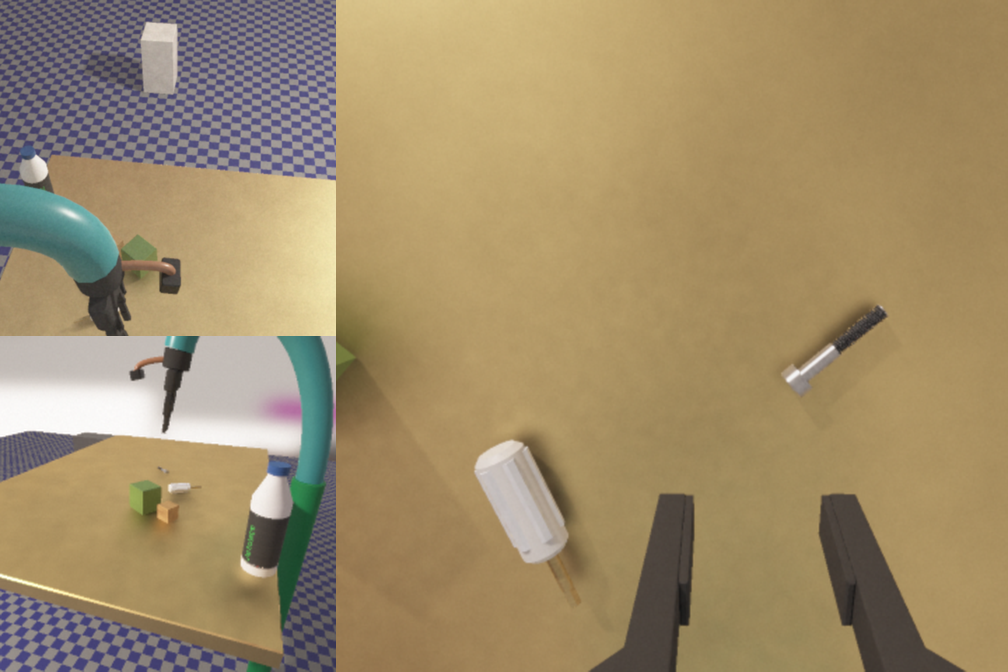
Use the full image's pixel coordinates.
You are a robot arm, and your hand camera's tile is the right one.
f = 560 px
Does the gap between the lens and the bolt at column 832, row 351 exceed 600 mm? No.
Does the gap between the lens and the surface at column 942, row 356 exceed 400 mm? No.
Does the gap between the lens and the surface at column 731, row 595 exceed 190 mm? Yes.
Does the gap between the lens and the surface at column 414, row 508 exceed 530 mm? No.
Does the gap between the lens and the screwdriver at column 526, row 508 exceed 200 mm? Yes.
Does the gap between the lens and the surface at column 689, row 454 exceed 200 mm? Yes.
